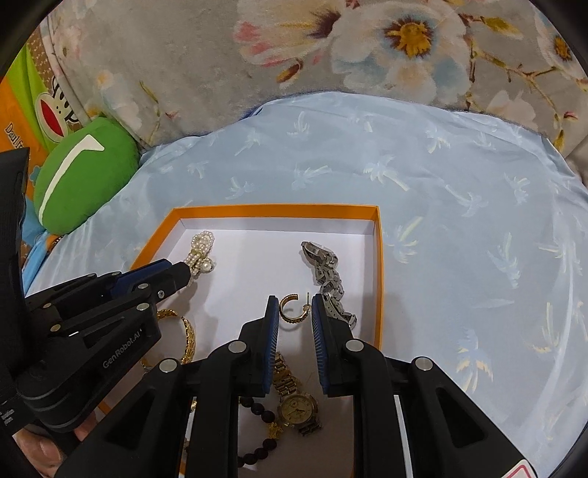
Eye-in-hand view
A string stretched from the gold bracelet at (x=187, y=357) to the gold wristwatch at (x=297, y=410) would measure 0.09 m.
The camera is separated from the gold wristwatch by 0.10 m.
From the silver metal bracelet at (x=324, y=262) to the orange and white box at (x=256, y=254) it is 0.06 m.
